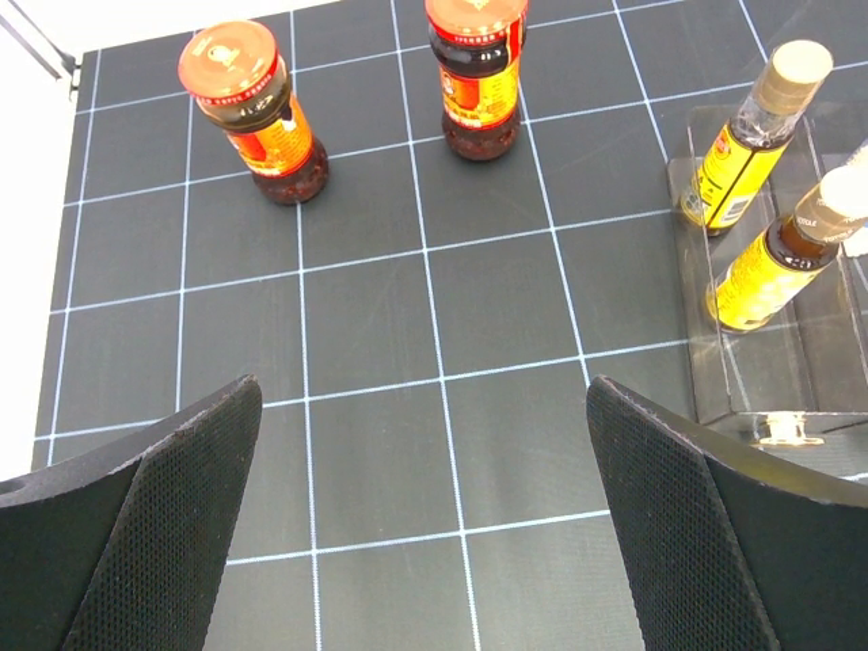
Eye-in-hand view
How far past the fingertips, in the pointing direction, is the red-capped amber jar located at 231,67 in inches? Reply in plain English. In the pointing direction, the distance still to close between the jaws and the red-capped amber jar located at 231,67 is 10.6 inches.
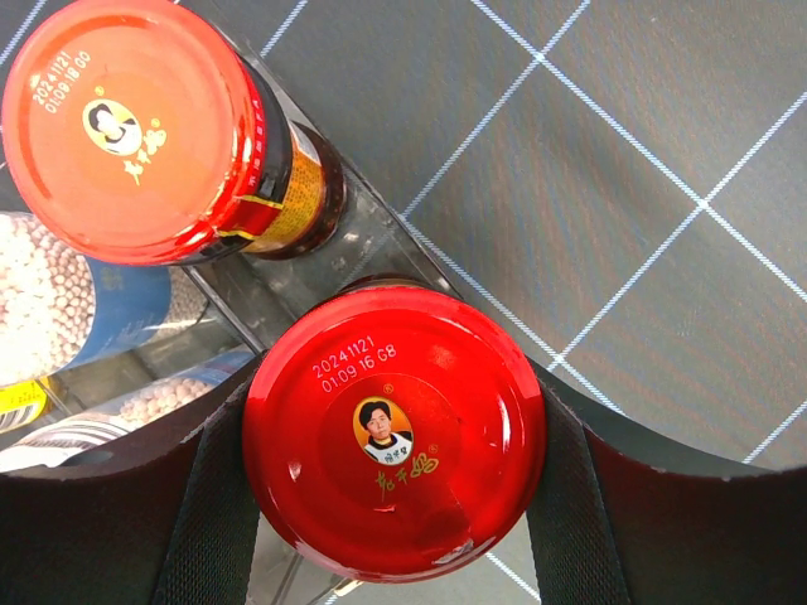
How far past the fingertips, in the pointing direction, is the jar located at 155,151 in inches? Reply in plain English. In the pointing direction, the distance still to close between the jaws and the jar located at 155,151 is 0.9 inches.
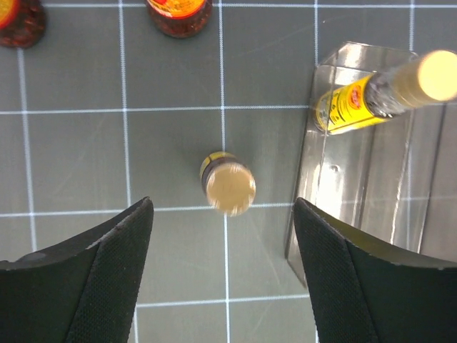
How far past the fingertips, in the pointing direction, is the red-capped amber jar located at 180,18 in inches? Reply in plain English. In the pointing direction, the distance still to close between the jaws and the red-capped amber jar located at 180,18 is 7.3 inches.
